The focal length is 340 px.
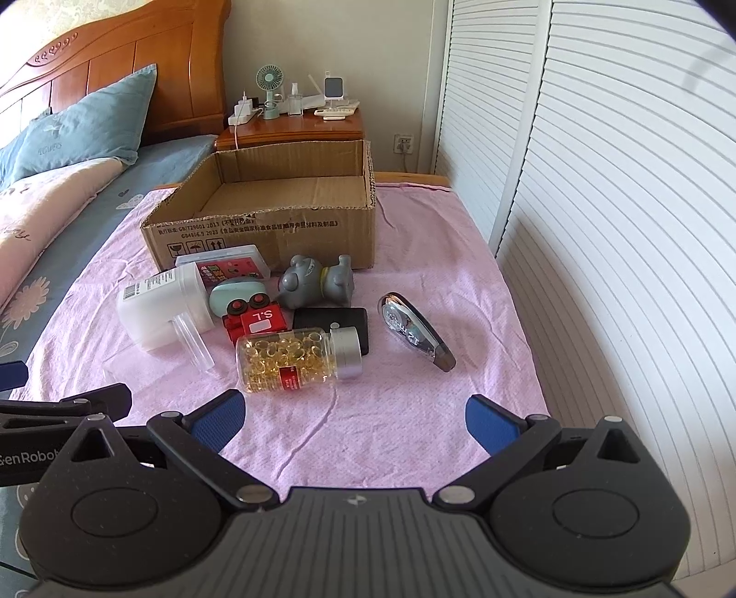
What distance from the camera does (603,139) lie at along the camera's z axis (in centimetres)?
34.6

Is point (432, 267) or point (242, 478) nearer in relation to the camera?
point (242, 478)

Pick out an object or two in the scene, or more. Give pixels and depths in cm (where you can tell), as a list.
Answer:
- black case [341, 320]
- white plastic container [161, 306]: 26.7 cm
- red toy train [258, 320]: 28.7 cm
- mint case [237, 295]: 31.7 cm
- correction tape [414, 334]: 28.5 cm
- open cardboard box [276, 221]: 31.7 cm

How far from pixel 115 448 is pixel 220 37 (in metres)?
1.356

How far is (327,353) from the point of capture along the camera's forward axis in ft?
0.825

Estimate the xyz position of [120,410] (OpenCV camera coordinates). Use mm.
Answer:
(-122, 49, 142)

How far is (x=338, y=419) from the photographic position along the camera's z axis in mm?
253

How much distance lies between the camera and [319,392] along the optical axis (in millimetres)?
269

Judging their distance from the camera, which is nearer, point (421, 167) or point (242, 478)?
point (242, 478)

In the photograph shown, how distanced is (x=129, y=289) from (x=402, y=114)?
4.409ft

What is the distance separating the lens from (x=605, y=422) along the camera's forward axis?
0.073 meters

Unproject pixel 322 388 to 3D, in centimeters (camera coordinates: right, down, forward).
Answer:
(-2.7, 5.8, 27.3)

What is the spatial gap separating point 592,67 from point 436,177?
348 millimetres

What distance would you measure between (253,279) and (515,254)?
1.862 feet

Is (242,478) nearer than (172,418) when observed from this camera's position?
Yes

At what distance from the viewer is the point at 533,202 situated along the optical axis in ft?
1.889

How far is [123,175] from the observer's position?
83.1 centimetres

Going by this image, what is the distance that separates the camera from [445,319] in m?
0.325
